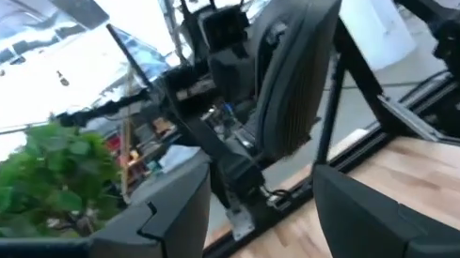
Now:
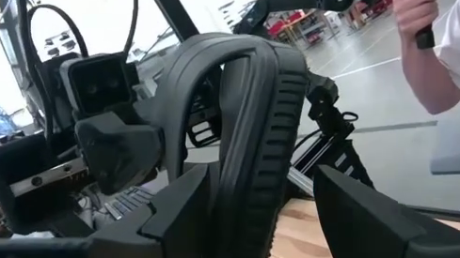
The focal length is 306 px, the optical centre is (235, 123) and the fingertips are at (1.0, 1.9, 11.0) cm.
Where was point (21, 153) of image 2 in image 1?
[180, 74]
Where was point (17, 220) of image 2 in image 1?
[181, 112]
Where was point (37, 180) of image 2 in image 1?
[189, 92]
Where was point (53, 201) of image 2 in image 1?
[197, 105]
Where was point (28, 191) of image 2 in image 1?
[185, 99]
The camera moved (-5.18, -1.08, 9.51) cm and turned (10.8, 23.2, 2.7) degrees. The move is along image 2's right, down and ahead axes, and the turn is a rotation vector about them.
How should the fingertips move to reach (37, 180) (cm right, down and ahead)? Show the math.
Same point in image 1: (189, 92)
Lens distortion: small, but the point shifts too little to triangulate reliably
Depth by eye ≈ 19.9 cm
Right of the camera = (x - centre x) * depth / focal length = (37 - 235) * 19.9 / 306 = -12.9 cm
Down from the camera = (y - centre y) * depth / focal length = (180 - 123) * 19.9 / 306 = 3.7 cm
Offset = (right, down, depth) - fingertips = (-12.9, 3.7, 19.9) - (1.0, 1.9, 11.0) = (-13.9, 1.8, 8.9) cm
Would closing now pinch that exact spot? no
